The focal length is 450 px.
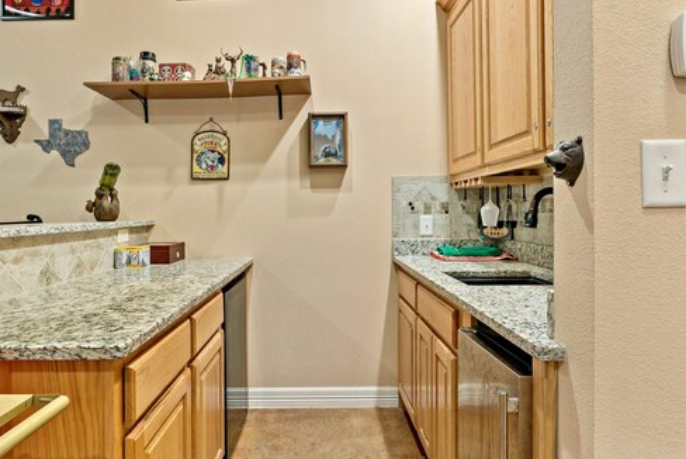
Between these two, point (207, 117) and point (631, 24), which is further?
point (207, 117)

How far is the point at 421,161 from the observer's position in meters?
2.70

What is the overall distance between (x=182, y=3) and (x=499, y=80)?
6.34ft

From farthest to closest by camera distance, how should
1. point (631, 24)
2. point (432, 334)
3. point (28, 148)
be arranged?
point (28, 148) > point (432, 334) > point (631, 24)

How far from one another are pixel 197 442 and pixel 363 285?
144cm

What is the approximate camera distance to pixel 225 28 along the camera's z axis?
2660 mm

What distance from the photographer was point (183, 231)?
266cm

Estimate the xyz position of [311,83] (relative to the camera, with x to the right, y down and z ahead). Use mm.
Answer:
(-191, -860, 2654)

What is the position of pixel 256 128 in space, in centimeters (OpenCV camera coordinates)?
(-52, -60, 267)

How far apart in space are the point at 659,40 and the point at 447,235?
1.93 m

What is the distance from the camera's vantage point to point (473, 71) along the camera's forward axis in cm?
221

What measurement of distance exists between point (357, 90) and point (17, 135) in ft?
6.75

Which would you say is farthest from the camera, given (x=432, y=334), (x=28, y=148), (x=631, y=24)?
(x=28, y=148)

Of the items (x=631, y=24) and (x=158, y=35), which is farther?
(x=158, y=35)

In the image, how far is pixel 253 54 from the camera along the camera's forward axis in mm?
2669

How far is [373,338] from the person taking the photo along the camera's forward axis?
2696 millimetres

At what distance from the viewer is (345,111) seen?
2677 millimetres

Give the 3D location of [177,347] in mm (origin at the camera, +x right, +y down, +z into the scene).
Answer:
(-474, 336, 1254)

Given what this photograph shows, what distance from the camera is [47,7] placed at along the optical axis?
2.60m

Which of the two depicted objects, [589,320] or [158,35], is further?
[158,35]

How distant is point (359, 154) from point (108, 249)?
1.47 m

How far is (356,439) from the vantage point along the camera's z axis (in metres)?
2.26

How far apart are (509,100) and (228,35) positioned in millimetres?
1725
